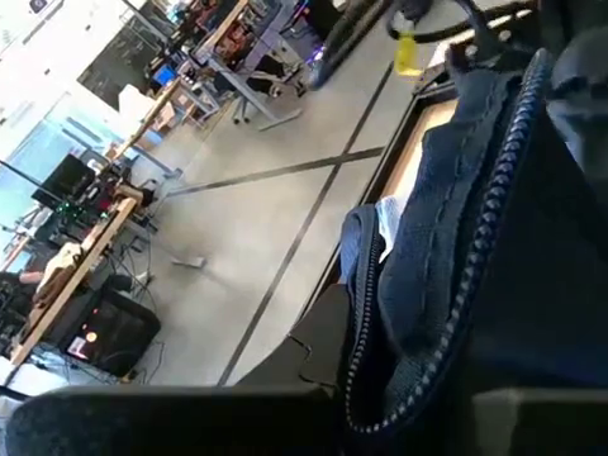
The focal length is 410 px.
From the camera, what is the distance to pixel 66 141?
427.7 centimetres

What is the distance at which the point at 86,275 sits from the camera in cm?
311.4

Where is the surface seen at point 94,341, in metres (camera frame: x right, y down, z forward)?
(-1.538, 0.832, 3.033)

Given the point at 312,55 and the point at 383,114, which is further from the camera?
the point at 312,55

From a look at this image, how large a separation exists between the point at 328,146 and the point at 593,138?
2.893 m

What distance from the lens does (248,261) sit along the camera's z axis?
290.0 centimetres

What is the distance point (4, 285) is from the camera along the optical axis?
10.582 ft

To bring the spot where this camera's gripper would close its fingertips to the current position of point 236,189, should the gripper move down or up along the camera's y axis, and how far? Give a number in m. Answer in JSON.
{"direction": "up", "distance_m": 0.385}

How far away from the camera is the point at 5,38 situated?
4.028 meters

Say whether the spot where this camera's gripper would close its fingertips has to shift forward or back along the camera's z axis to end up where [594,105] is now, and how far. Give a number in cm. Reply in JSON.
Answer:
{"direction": "forward", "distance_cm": 7.5}

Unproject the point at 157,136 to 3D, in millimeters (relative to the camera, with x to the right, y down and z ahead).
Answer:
(-1784, -1123, 5066)

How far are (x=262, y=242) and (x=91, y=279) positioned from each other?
1.361 meters

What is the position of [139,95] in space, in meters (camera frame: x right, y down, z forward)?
(-1.812, -1.466, 4.587)

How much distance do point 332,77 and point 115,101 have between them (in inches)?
95.60

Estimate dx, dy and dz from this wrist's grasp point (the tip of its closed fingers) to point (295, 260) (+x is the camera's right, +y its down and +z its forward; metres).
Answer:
(-0.061, 0.173, 2.360)

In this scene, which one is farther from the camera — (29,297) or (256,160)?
(256,160)

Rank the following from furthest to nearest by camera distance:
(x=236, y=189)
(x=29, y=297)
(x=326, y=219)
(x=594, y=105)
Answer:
(x=236, y=189) > (x=29, y=297) > (x=326, y=219) > (x=594, y=105)

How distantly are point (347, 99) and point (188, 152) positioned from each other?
2.591 m

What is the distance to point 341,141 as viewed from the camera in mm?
2930

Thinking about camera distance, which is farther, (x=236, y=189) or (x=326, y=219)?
(x=236, y=189)

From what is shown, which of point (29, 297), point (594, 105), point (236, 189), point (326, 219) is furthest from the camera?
point (236, 189)

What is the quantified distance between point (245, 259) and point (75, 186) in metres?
2.034

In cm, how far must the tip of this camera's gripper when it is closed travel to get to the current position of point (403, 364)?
4.3

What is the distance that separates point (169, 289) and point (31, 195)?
1.575m

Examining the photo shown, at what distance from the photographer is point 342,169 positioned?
2.711 metres

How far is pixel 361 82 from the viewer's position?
3.292 meters

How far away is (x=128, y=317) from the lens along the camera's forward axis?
124.24 inches
